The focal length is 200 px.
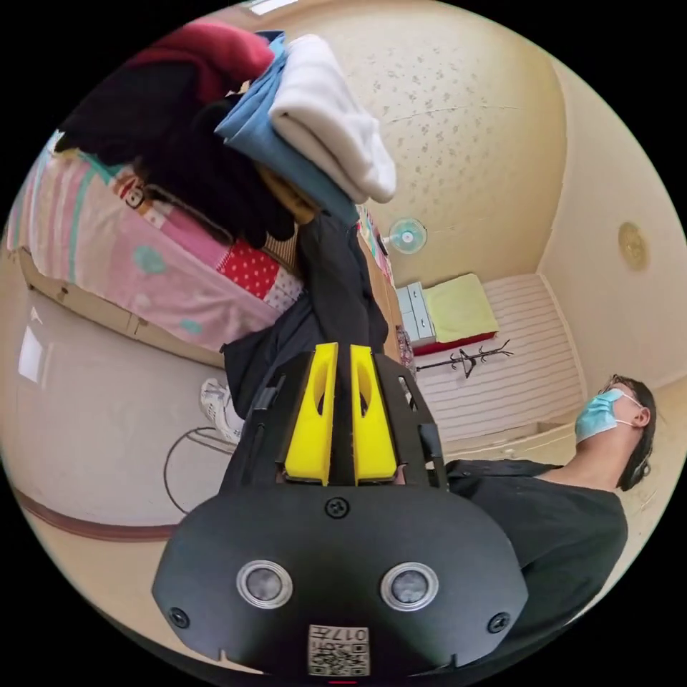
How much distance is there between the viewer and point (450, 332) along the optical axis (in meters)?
3.392

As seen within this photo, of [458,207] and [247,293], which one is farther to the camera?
[458,207]

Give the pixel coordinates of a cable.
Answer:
[165, 466]

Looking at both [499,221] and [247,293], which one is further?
[499,221]

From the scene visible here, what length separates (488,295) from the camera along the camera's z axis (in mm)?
3496

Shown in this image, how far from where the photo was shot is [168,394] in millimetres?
779

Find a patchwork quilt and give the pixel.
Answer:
(136, 264)

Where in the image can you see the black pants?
[336,286]

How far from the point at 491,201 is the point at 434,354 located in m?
2.892

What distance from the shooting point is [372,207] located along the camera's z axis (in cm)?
221.4

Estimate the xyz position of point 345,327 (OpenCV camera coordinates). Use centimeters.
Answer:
(-0.7, -6.2, 52.5)

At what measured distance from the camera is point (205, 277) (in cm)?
39.3

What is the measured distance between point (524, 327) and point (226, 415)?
4.690 metres

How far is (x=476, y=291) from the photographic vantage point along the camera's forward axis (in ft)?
10.759

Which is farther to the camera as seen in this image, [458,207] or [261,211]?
[458,207]

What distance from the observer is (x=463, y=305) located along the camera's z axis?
3.348 meters

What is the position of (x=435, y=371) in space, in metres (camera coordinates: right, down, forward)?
(1.714, 0.394, 3.720)

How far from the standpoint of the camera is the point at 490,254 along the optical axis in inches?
113.57

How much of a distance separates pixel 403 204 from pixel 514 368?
3.412 m

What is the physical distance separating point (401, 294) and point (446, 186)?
2117 mm

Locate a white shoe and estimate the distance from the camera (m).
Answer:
(217,411), 0.768 m
